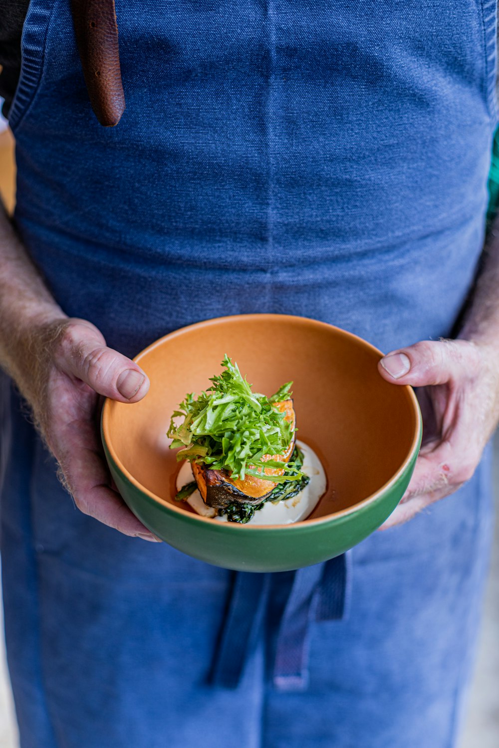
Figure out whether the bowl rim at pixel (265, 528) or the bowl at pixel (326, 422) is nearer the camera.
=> bowl rim
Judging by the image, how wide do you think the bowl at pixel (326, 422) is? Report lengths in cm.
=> 18.9
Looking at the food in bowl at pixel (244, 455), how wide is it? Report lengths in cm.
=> 9.5
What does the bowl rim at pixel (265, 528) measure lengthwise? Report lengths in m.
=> 0.170
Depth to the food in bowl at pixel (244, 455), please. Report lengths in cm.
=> 54.0
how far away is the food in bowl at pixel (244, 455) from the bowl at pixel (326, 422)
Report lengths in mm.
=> 88
